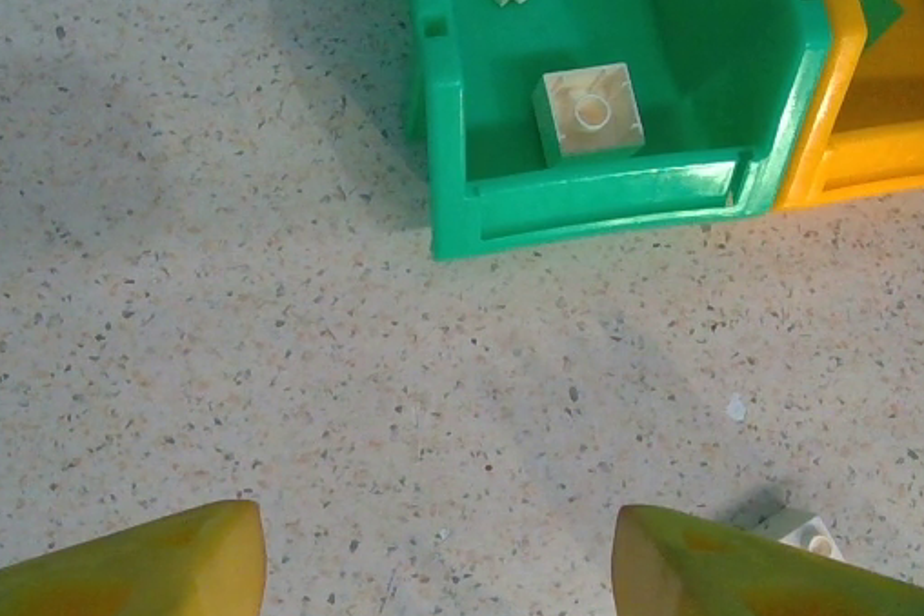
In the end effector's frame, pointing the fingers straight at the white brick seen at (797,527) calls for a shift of 12.5 cm right and 11.3 cm down.
